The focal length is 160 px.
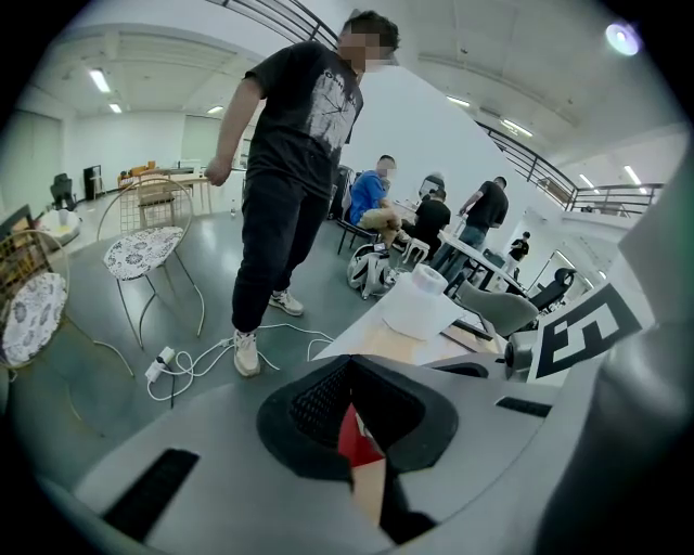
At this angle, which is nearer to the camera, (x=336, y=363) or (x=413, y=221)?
(x=336, y=363)

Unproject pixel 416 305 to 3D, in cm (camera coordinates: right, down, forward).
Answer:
(13.1, 5.5, 29.7)

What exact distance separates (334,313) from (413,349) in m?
0.916

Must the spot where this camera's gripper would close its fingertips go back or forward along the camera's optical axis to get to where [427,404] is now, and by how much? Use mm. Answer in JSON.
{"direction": "back", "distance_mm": 61}

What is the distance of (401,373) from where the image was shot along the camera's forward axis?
7.5 centimetres

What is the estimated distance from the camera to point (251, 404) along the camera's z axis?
0.049m

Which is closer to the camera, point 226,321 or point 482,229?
point 226,321

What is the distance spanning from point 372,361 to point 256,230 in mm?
511

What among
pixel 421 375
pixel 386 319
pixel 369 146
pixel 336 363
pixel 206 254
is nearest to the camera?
pixel 421 375

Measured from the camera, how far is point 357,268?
4.543 feet

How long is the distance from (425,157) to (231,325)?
3539 millimetres

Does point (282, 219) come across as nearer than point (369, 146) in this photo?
Yes

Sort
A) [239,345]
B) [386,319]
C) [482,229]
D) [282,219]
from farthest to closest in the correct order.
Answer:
[482,229]
[239,345]
[282,219]
[386,319]

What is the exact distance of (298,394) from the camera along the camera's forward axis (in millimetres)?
59

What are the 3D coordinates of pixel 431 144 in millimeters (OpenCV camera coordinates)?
(1465, -2336, 2246)

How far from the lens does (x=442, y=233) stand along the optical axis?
4.276 feet

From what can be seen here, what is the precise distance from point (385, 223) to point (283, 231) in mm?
1283

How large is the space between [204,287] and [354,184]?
1.607 meters

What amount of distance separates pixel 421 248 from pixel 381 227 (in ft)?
3.069

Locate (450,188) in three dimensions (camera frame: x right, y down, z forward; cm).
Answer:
(181.2, -156.8, 241.5)

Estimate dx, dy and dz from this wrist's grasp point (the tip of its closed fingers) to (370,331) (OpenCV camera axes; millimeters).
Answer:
(34, 52, 192)

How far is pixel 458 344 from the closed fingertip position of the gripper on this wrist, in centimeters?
36.5

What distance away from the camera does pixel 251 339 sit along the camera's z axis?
64.9 cm

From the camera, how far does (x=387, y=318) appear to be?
13.04 inches

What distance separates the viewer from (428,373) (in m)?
0.072

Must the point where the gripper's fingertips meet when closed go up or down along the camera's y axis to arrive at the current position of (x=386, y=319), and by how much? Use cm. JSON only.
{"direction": "down", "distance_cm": 3.7}

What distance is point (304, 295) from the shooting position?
1.222 metres
